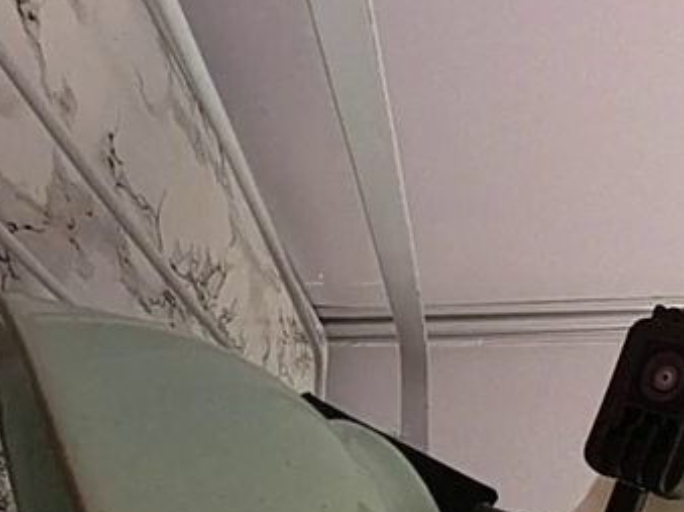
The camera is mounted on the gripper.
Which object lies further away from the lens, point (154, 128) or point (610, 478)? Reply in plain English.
Point (154, 128) lies farther out.

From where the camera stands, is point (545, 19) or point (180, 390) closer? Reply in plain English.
Point (180, 390) sits closer.

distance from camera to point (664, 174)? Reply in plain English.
About 44.7 centimetres from the camera.

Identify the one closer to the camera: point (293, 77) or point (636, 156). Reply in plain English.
Point (293, 77) sits closer.

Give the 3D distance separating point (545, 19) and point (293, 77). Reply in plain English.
It's about 13.9 centimetres.

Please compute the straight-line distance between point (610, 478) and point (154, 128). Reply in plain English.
23.2 centimetres or so.

